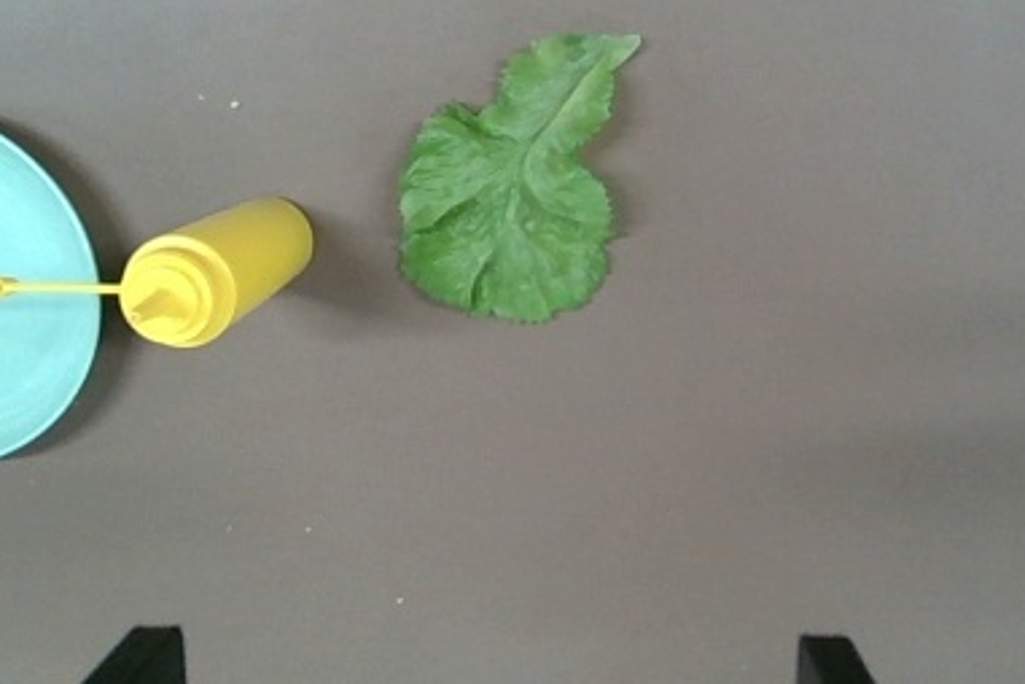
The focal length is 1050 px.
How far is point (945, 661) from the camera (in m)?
0.60
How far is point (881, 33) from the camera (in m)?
0.54
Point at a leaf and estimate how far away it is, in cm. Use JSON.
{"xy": [504, 214], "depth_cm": 55.0}
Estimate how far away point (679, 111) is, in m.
0.55
